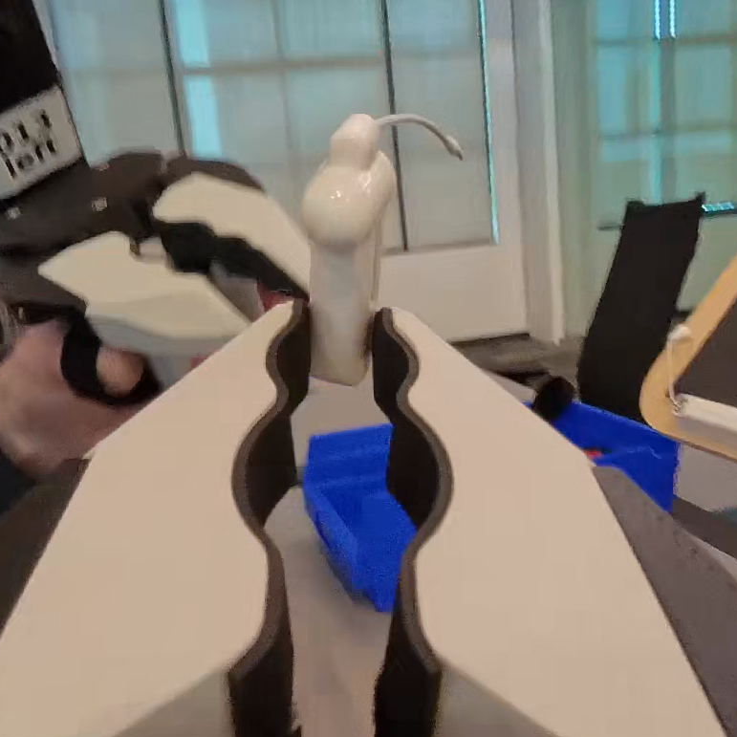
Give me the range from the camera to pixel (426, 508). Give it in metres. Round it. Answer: Its depth is about 0.10 metres.
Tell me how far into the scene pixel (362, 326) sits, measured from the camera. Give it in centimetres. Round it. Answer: Maybe 14 centimetres.
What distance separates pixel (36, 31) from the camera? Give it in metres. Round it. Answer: Somewhere near 0.27 metres.
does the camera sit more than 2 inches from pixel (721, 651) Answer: yes
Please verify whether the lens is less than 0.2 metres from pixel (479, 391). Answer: yes
